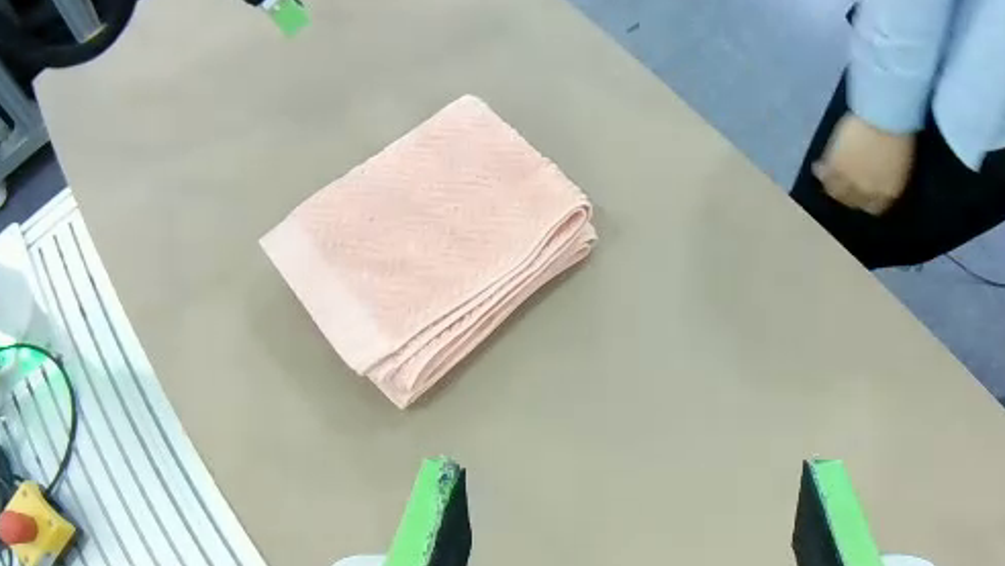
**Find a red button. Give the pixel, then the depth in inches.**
(x=25, y=528), 23.1 inches

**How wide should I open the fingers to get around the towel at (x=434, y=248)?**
9.8 inches

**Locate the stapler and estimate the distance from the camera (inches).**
I can't tell, because I don't see any stapler.

